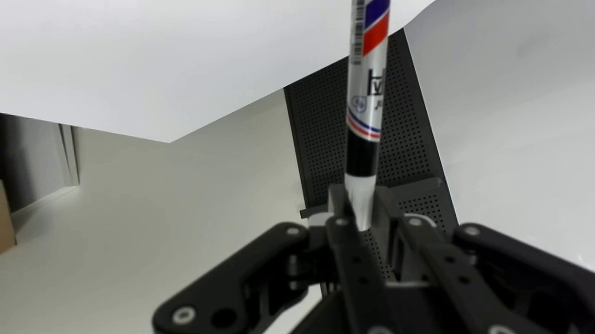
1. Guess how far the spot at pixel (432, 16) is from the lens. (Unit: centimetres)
74.2 centimetres.
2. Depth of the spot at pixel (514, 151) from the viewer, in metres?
0.646 metres.
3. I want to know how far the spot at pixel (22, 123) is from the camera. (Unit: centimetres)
153.7 centimetres.
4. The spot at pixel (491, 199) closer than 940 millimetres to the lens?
Yes.
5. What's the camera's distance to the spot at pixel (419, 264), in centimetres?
10.8 centimetres.
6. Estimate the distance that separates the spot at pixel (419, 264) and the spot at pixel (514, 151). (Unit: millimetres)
656 millimetres.
